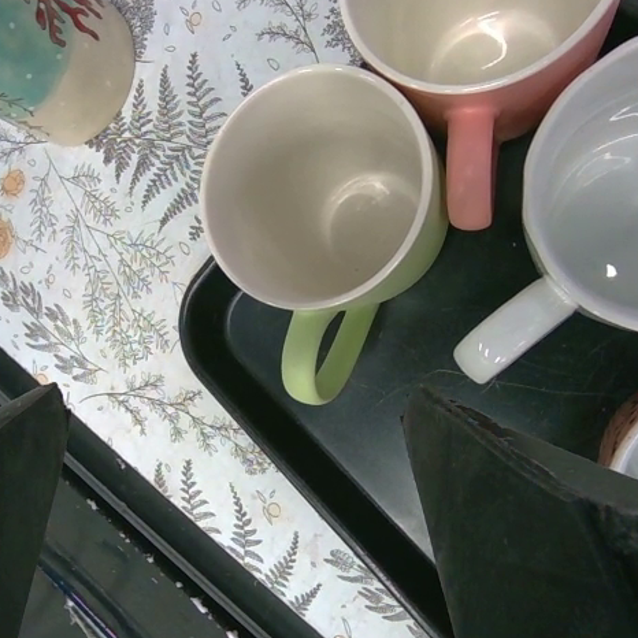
Operator: Reading this photo right to left, which comes first, the teal patterned cup at (23, 49) or the pink mug at (483, 49)?
Robot: The pink mug.
Operator: To get closer to the teal patterned cup at (23, 49), which way should the gripper slide sideways in the camera's view, left or right?
Robot: Left.
